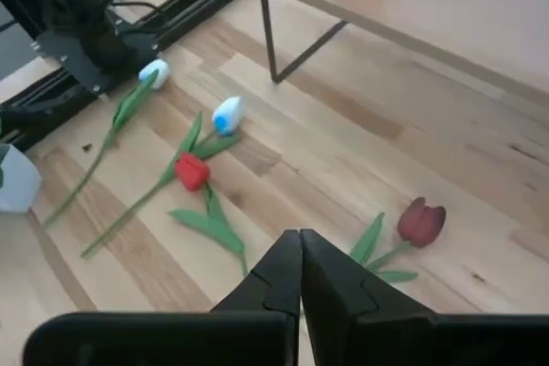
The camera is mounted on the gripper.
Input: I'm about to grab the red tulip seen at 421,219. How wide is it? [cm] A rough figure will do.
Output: Somewhere near 4 centimetres.
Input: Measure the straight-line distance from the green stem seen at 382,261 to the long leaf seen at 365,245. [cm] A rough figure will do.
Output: About 2 centimetres.
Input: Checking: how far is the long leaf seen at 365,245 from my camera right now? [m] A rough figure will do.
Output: I'd estimate 0.34 metres.
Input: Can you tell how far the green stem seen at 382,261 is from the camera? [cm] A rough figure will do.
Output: It's roughly 34 centimetres from the lens.
